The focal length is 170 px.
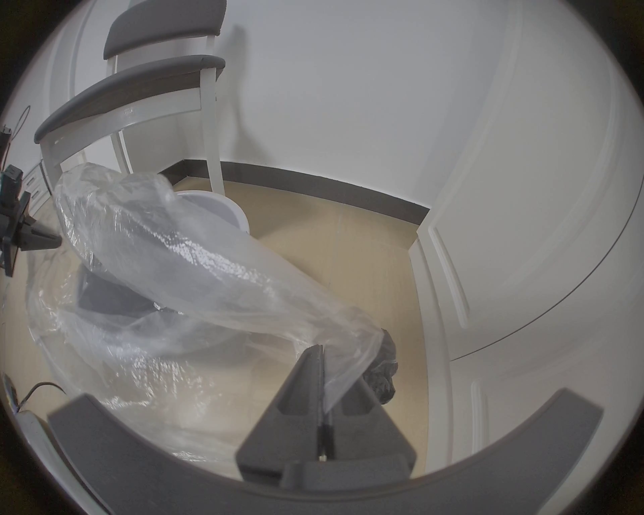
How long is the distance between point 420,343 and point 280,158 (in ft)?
2.508

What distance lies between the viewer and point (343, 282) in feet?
1.474

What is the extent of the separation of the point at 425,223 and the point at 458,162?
0.648 feet

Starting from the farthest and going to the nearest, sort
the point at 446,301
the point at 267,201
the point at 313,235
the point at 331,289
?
the point at 267,201, the point at 313,235, the point at 331,289, the point at 446,301

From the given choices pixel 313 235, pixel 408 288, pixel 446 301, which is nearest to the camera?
pixel 446 301

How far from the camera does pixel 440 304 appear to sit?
33.6 cm

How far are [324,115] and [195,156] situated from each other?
0.614 m

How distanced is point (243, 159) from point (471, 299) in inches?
33.92

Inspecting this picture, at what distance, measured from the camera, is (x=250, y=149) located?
594mm

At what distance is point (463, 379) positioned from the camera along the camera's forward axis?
208mm

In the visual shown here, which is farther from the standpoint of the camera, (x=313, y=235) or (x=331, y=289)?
(x=313, y=235)

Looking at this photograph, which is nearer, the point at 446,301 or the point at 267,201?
the point at 446,301

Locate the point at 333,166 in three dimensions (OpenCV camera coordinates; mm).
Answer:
(43, -349, 614)

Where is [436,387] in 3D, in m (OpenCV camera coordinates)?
(0.236, 0.268, 0.268)

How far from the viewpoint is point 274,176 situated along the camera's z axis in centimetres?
66.7

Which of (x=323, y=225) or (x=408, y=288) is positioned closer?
(x=408, y=288)

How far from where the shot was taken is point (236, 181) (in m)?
0.696

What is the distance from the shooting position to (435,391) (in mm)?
266

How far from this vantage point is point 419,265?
1.607ft

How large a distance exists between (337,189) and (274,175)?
26.9cm

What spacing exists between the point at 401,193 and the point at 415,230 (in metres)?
0.171

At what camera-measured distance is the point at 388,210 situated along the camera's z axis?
69.7 cm

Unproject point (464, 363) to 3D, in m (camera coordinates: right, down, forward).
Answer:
(0.248, 0.183, 0.220)
